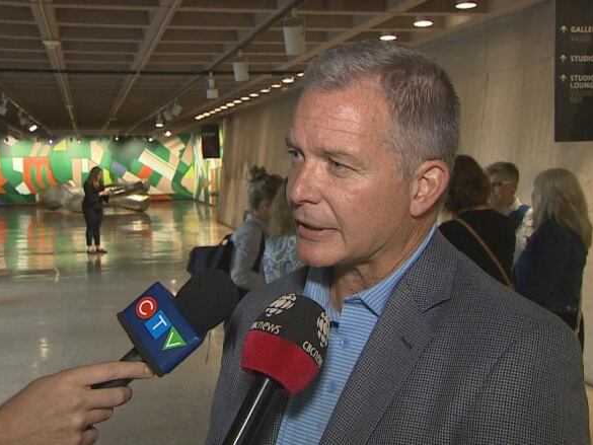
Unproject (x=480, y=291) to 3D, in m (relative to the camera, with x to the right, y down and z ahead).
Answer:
(0.31, 0.12, 1.29)

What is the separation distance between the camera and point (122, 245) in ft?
53.2

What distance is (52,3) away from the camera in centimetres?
676

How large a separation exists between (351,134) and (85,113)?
22.7 meters

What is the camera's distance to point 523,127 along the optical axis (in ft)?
22.5

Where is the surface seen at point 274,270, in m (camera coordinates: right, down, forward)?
(-0.14, 0.30, 4.81)

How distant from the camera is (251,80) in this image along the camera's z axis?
43.5 ft

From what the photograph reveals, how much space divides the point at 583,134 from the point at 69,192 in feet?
91.1

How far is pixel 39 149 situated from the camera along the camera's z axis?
35928 millimetres

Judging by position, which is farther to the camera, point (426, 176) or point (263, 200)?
point (263, 200)

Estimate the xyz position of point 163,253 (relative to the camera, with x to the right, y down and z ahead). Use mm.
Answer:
(-2450, 581, 14286)

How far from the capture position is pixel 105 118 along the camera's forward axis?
25419mm

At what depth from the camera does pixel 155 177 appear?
122 feet

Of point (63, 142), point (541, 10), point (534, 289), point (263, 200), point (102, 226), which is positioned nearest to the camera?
point (534, 289)

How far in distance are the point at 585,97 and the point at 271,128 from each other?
12691 mm

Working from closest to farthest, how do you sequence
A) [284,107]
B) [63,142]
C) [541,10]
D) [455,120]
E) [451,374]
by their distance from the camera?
[451,374] < [455,120] < [541,10] < [284,107] < [63,142]

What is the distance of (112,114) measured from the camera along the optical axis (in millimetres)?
22539

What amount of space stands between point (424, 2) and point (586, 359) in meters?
3.40

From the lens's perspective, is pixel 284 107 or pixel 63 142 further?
pixel 63 142

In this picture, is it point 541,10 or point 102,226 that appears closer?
point 541,10

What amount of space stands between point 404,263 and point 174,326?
447 millimetres

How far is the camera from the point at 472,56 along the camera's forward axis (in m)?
7.93

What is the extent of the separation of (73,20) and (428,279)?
7.05m
